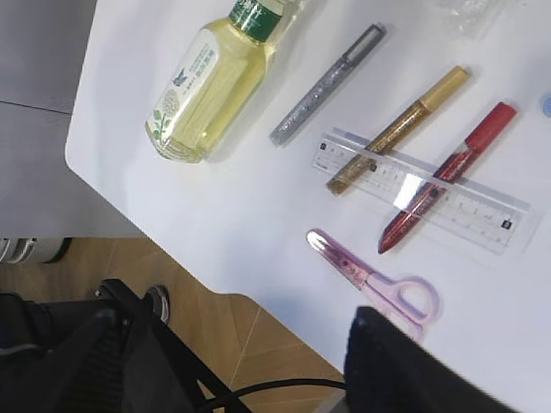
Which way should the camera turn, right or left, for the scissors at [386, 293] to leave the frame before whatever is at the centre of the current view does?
left
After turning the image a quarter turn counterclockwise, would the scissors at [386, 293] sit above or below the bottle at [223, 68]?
above
